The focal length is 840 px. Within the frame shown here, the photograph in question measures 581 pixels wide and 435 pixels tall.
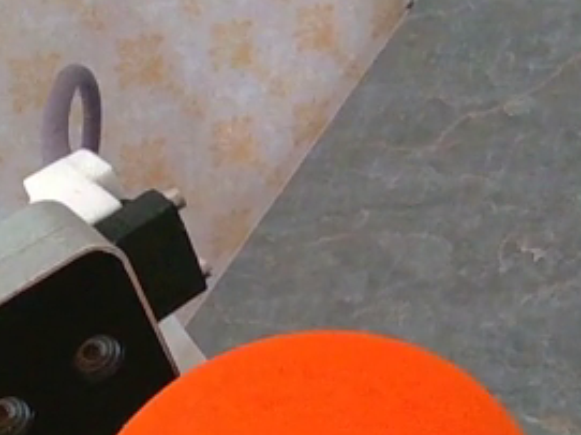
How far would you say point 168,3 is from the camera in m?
0.77

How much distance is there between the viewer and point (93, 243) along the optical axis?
0.14m

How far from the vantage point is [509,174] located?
612 mm

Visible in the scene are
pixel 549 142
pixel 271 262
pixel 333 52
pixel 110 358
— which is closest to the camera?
pixel 110 358

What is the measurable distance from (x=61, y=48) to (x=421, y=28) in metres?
0.33

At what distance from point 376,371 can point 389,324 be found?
527 millimetres

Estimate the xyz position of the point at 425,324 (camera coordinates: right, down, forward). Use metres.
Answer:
(0.096, 0.076, 0.587)

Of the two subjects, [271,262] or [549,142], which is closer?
[549,142]

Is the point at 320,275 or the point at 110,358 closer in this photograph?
the point at 110,358

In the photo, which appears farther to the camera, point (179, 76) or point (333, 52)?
point (333, 52)

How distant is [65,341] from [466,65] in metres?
0.62

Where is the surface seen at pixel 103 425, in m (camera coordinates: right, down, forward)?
(-0.033, 0.037, 0.148)

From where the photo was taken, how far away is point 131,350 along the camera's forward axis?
0.483ft

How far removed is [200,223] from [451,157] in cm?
28.4

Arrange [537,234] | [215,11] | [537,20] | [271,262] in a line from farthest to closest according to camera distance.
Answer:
[215,11] > [271,262] > [537,20] > [537,234]

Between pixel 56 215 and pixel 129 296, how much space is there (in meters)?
0.02

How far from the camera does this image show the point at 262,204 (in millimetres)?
860

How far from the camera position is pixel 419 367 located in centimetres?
9.0

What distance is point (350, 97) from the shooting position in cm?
80.1

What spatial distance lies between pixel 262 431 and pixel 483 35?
68.2cm

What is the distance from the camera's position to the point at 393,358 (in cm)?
9.1

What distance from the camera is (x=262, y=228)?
0.78 metres

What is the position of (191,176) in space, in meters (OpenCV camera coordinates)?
(-0.095, -0.039, 0.823)
